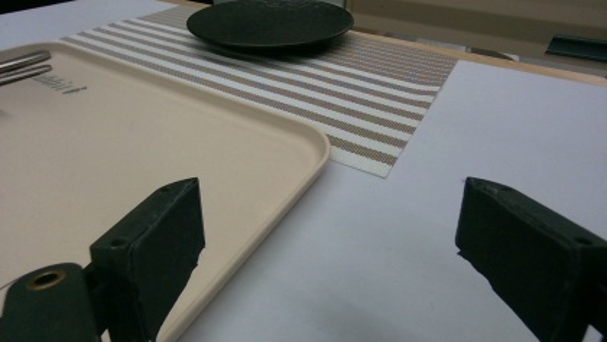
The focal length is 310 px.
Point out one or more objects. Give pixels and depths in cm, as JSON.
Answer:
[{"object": "cutlery", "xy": [22, 62], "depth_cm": 32.5}, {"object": "plate", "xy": [269, 23], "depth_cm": 42.0}]

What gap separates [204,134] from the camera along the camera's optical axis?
0.235m

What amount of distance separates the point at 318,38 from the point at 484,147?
0.226 m

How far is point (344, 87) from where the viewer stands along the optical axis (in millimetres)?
302

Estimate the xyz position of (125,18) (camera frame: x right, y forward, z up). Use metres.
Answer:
(-0.271, 0.472, 0.233)

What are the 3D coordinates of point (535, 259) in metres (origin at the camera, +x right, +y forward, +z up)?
(0.052, 0.070, -0.020)

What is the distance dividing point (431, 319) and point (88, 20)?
22.39 inches

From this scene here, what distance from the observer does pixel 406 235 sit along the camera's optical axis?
170 millimetres

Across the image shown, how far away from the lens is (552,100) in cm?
28.9

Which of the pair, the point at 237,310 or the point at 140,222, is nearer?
the point at 140,222

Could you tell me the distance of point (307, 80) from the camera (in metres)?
0.311

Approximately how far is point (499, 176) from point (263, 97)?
0.196m

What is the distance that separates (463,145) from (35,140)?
12.46 inches

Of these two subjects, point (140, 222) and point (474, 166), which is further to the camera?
point (474, 166)

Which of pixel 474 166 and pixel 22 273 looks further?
pixel 474 166

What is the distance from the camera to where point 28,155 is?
0.214 metres

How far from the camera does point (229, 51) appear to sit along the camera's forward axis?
14.55 inches

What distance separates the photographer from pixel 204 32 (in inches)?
14.60
